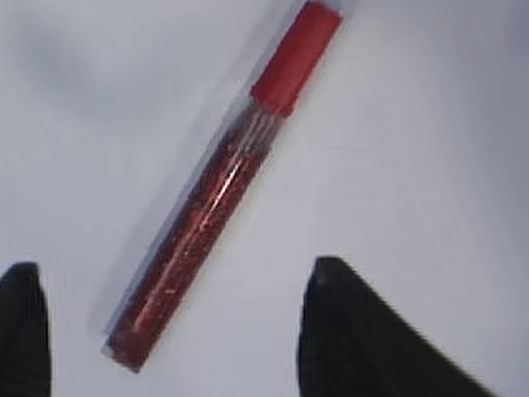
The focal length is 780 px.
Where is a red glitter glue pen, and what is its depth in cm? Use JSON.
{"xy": [176, 260], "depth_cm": 24.0}
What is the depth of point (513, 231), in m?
0.238
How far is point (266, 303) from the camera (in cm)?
25.2
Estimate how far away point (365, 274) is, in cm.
24.6
